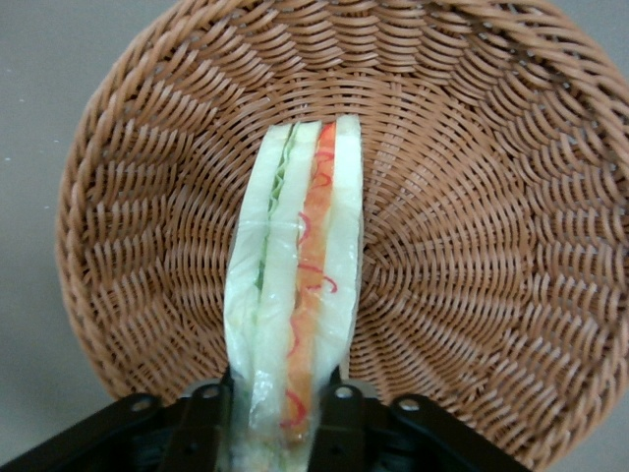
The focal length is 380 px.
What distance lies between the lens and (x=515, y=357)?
8.80 inches

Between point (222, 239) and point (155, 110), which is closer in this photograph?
point (155, 110)

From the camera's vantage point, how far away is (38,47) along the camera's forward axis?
0.222m

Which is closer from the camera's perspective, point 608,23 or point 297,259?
point 297,259

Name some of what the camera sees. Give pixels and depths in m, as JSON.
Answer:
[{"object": "sandwich", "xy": [295, 285], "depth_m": 0.132}, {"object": "woven basket", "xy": [472, 247], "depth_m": 0.213}]

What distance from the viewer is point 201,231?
228 mm

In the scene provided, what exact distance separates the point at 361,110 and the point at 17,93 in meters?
0.207

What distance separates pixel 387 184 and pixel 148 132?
12.8 cm

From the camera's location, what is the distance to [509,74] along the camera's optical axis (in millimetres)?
168

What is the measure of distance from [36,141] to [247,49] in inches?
6.10

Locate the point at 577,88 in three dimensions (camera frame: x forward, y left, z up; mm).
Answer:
(153, -105, 62)

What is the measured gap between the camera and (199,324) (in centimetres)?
24.6

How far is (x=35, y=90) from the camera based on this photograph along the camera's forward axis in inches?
8.97

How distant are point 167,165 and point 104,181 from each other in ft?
0.113

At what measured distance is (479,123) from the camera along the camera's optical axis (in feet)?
0.663

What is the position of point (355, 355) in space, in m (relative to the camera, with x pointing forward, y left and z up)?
(0.240, -0.024, -0.072)

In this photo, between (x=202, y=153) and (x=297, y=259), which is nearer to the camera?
(x=297, y=259)

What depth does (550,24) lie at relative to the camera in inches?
5.82
